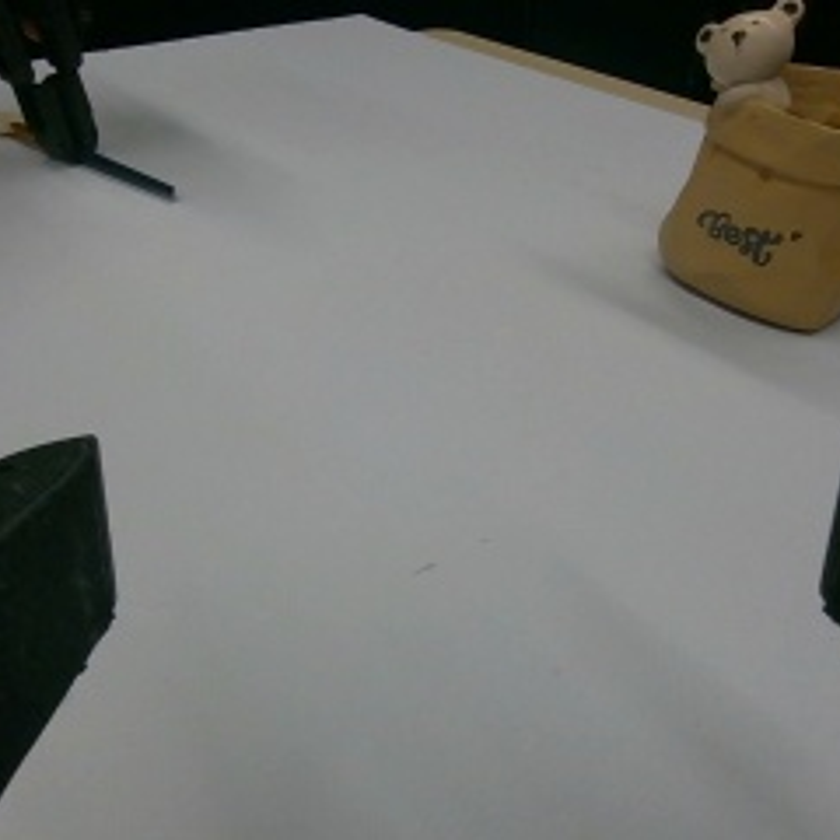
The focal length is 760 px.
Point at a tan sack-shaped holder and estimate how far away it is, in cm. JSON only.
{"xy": [803, 190], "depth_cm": 25.9}
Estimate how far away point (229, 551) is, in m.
0.201
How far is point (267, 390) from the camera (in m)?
0.255
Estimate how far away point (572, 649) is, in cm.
17.9
